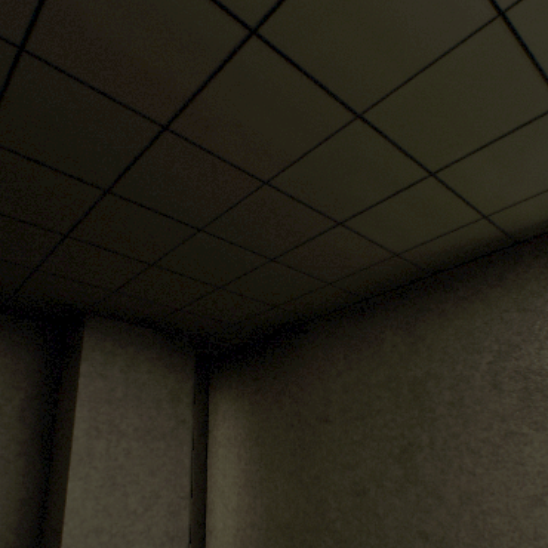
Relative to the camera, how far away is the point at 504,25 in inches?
61.1

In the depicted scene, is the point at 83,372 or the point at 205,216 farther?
the point at 83,372

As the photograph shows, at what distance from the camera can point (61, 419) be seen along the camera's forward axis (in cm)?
329

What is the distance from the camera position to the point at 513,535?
220cm

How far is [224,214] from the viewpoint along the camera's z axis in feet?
7.77

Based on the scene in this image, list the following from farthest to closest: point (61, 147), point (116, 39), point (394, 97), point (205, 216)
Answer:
1. point (205, 216)
2. point (61, 147)
3. point (394, 97)
4. point (116, 39)

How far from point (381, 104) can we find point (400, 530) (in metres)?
2.27

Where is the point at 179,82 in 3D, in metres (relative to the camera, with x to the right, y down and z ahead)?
(-0.31, -0.61, 1.68)

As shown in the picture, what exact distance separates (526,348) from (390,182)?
1.15m

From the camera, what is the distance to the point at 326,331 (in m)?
3.54

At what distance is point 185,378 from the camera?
3.85 m

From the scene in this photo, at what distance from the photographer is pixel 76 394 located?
3201 mm

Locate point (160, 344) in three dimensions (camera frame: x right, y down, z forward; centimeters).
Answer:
(-93, 59, 381)

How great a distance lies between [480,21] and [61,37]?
1229 mm

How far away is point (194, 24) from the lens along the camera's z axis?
4.95ft

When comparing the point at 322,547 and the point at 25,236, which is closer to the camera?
the point at 25,236

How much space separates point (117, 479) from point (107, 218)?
1.92 m

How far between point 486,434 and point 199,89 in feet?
7.06

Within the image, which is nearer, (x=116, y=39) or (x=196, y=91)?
(x=116, y=39)

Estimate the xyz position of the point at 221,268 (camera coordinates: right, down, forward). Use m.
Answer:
(-0.32, -0.01, 2.88)

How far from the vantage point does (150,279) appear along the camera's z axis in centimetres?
298

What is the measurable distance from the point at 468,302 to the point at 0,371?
3.18 metres

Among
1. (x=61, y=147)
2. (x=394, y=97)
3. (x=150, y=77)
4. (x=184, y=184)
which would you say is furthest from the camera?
(x=184, y=184)
